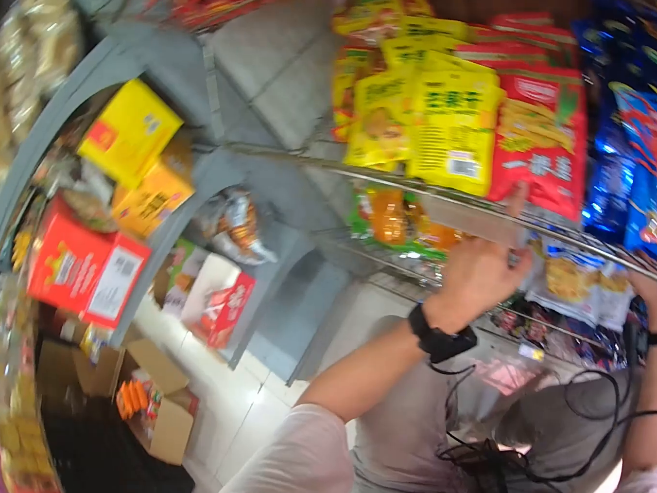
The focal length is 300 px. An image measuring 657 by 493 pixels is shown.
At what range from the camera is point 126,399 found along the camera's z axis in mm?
1004

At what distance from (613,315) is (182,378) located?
161.2 cm

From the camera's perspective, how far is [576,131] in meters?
0.27

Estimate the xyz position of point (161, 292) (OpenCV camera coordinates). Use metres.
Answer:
(-0.466, 0.118, 0.729)

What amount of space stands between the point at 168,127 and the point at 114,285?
0.846 ft

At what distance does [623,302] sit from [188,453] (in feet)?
5.83

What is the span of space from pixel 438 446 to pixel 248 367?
3.172ft

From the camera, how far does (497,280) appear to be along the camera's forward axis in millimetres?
308

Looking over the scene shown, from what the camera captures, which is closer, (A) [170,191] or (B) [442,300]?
(B) [442,300]

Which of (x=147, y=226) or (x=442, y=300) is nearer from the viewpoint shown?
(x=442, y=300)

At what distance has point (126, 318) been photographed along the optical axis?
0.44 metres

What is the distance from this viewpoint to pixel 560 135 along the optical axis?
274mm

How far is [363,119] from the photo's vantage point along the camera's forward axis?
1.482ft

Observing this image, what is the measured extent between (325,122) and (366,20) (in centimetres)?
22.5

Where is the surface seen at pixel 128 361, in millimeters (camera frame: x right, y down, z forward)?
(-1033, 551, 1181)

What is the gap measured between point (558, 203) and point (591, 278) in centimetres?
18.4

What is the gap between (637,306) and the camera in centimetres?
40.0

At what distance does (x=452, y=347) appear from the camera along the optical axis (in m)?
0.35

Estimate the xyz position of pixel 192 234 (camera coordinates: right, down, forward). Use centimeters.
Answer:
(-37.2, -3.5, 75.5)

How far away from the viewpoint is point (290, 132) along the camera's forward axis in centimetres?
53.5
